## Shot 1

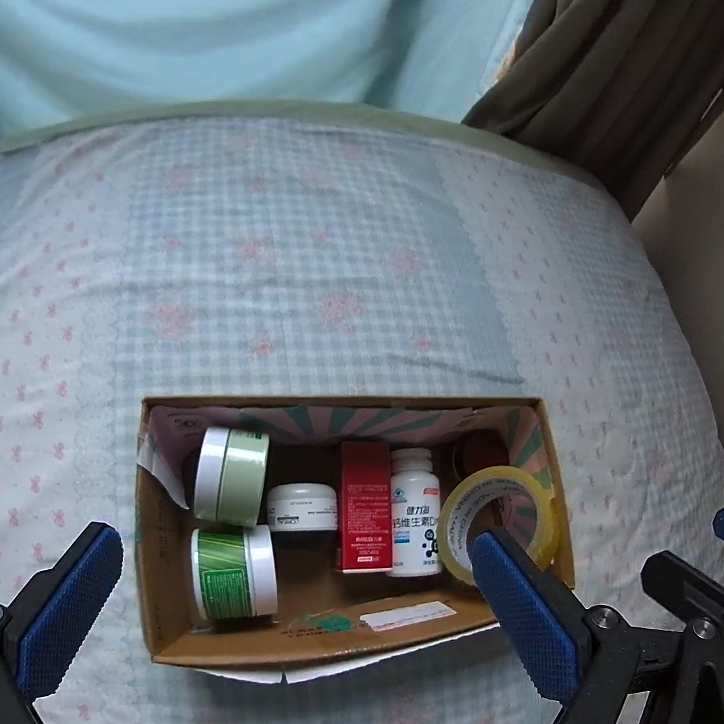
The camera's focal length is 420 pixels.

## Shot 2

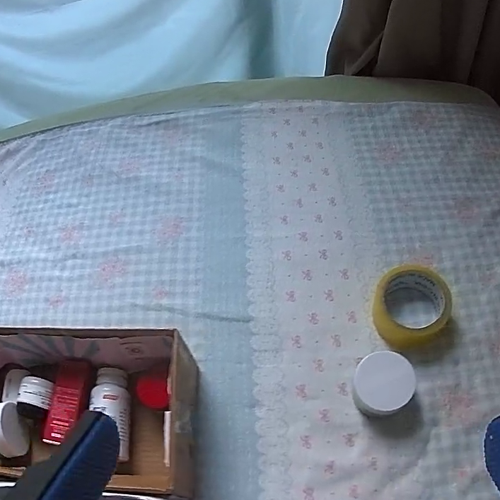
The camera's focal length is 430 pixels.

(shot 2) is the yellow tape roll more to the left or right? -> right
